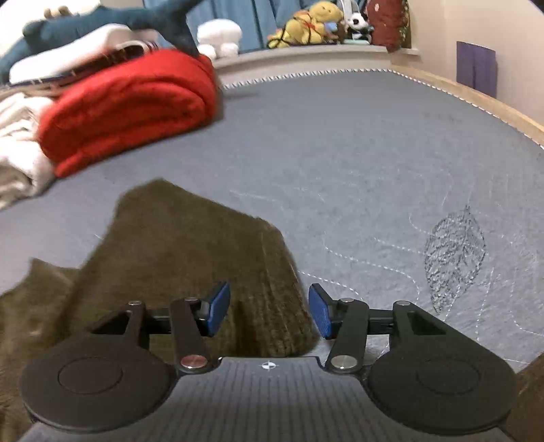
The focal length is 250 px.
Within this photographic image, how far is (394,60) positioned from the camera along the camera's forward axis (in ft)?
3.16

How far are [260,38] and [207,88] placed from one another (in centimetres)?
118.3

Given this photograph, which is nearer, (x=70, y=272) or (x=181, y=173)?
(x=70, y=272)

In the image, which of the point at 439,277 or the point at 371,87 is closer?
the point at 439,277

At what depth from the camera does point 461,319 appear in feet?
0.53

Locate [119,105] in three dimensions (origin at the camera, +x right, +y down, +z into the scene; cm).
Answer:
(-39.7, -32.9, 51.4)

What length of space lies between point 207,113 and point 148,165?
0.23m

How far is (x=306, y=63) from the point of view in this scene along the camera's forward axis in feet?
3.25

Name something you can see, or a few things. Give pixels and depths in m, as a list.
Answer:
- pant leg (190, 251): 0.211 m

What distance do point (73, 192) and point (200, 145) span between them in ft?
1.22

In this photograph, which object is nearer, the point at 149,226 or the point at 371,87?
the point at 149,226

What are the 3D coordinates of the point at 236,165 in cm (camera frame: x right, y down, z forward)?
(-6.1, -11.3, 42.1)

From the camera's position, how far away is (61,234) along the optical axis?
367 millimetres

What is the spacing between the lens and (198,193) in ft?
1.22

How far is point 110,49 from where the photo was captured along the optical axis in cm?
49.5

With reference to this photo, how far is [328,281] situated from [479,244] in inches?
7.07

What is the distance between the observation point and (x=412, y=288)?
0.645 ft

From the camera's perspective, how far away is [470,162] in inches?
12.88
